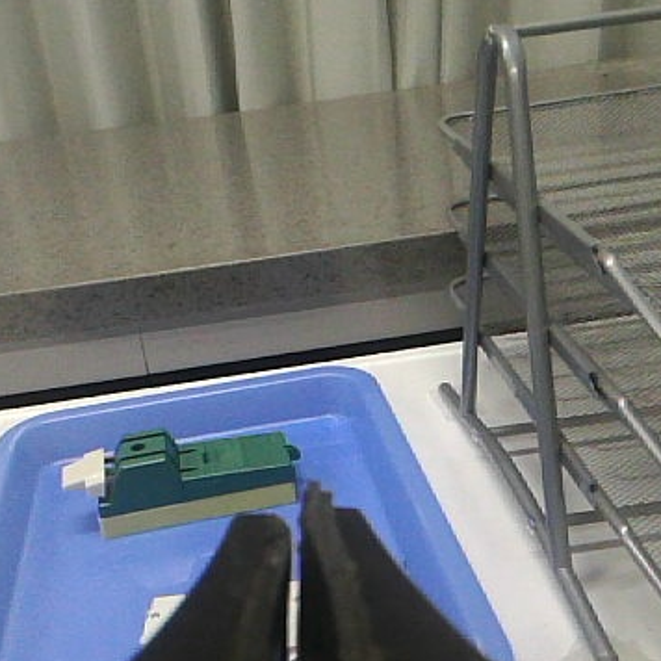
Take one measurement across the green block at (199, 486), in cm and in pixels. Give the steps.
Real span: about 5.1 cm
Edge pixels: (192, 441), (205, 518)
Span in the image = sqrt((205 - 192)^2 + (518 - 441)^2) = 78 px
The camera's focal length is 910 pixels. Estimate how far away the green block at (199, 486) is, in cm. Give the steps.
Depth = focal length * real span / span in the image = 910 * 5.1 / 78 = 59.5 cm
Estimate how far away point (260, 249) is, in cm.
71.7
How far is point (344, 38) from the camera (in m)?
1.182
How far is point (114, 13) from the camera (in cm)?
114.7
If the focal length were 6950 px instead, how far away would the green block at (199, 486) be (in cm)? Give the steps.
Depth = focal length * real span / span in the image = 6950 * 5.1 / 78 = 454.4 cm
